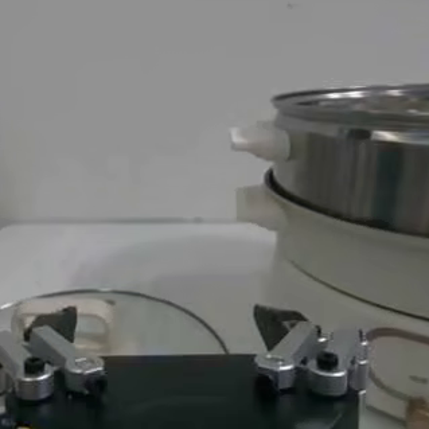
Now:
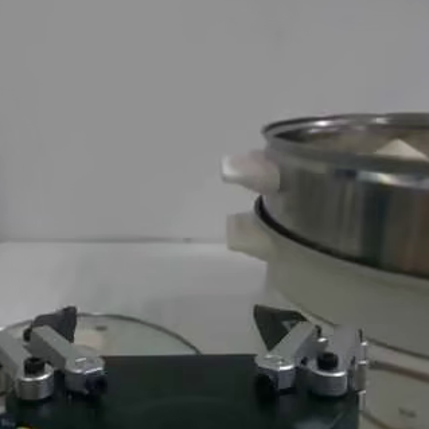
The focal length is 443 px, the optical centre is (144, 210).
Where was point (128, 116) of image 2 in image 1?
[137, 95]
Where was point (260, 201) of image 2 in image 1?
[270, 173]
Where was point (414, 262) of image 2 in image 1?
out of view
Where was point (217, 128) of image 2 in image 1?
[227, 106]
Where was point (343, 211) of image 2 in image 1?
[355, 174]
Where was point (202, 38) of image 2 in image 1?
[212, 14]
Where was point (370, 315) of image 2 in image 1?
[383, 280]
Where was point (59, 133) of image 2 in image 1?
[68, 113]
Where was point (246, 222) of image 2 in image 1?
[256, 193]
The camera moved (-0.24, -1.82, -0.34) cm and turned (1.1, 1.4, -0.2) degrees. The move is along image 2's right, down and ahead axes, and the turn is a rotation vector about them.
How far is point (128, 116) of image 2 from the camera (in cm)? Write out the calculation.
Match in image 1: (137, 95)
Lens distortion: small
Corrected for the turn = (137, 95) rotated by (-1.1, -1.4, 0.2) degrees = (127, 104)
Shift in y = 104 - 116 = -12 px
Pixels from centre = 104 - 210 = -106 px
Depth = (focal length * move down - pixels from centre * move ahead) / shift = (443 * (-1.82) - (-106) * (-0.34)) / (-12) = (-806.26 - 36.04) / (-12) = -842.3 / (-12) = 70.2 cm
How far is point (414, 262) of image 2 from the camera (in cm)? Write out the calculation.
Match in image 1: out of view, so can't triangulate
Estimated depth ≈ 26.4 cm
